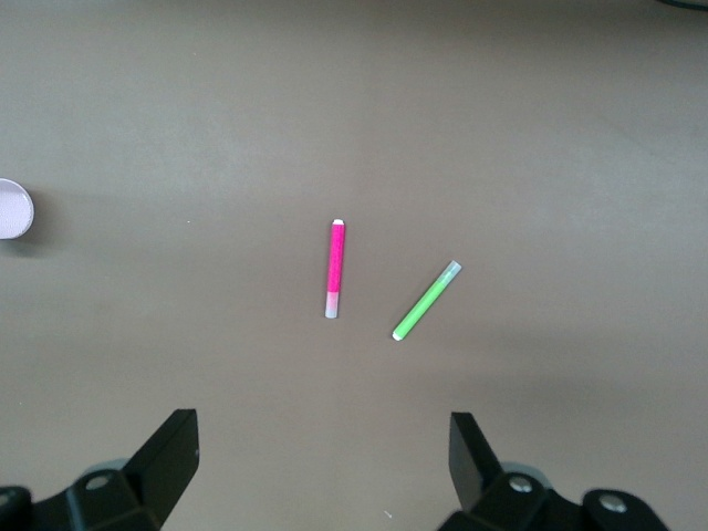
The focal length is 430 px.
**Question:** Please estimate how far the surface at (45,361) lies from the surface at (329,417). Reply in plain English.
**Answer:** Straight-line distance, the surface at (45,361) to the surface at (329,417): 41.8 centimeters.

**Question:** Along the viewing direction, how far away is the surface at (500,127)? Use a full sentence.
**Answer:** From where the picture was taken, the surface at (500,127) is about 56.3 centimeters away.

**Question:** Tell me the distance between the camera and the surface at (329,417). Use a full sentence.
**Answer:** In this image, the depth of the surface at (329,417) is roughly 61.4 centimeters.

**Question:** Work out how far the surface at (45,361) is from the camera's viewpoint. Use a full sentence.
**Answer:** The range from the camera to the surface at (45,361) is 61.4 centimeters.

